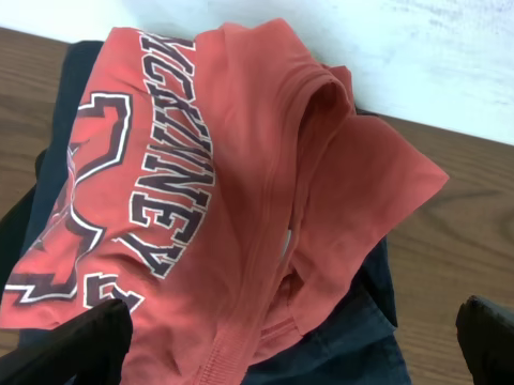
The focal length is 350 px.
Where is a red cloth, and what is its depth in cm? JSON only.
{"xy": [227, 158], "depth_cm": 22.7}
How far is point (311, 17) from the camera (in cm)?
30.4
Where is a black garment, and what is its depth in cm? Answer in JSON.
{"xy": [347, 353], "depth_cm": 21.2}
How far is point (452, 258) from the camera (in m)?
0.356
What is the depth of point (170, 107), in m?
0.231
